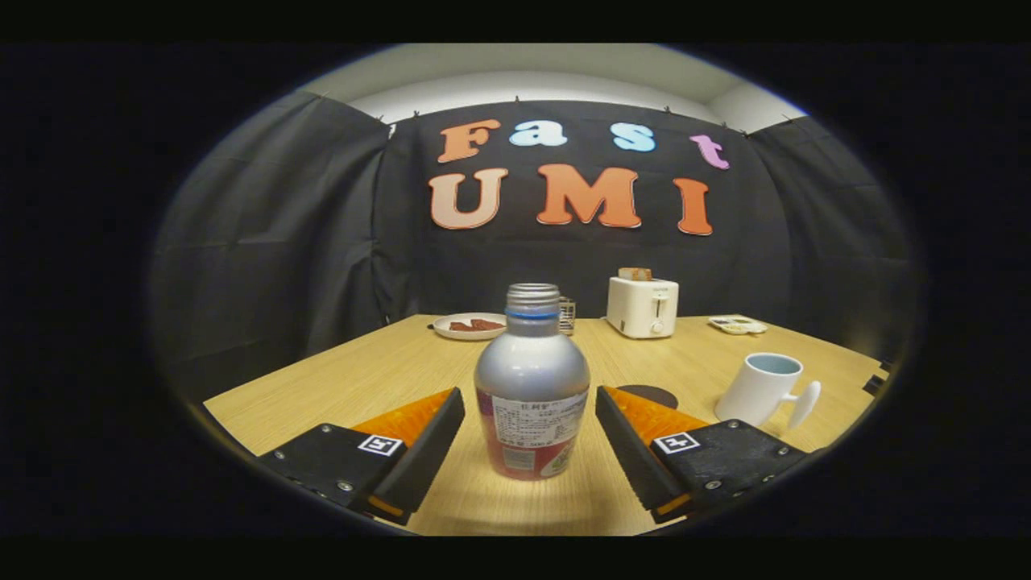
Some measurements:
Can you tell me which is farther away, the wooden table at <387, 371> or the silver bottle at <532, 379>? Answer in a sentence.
In terms of distance to the camera, between the wooden table at <387, 371> and the silver bottle at <532, 379> the larger belongs to the wooden table.
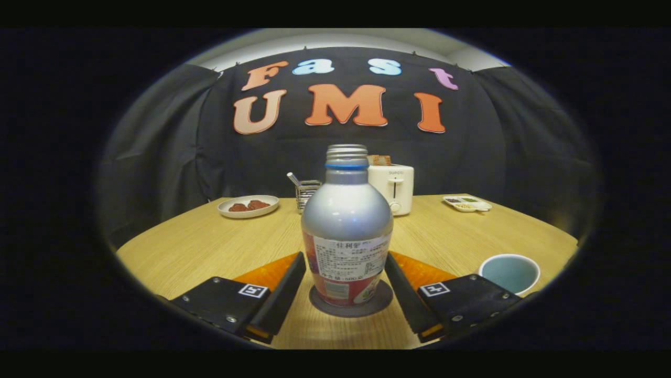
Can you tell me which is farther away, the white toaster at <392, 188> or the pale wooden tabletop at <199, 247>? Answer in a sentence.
In terms of distance to the camera, between the white toaster at <392, 188> and the pale wooden tabletop at <199, 247> the larger belongs to the white toaster.
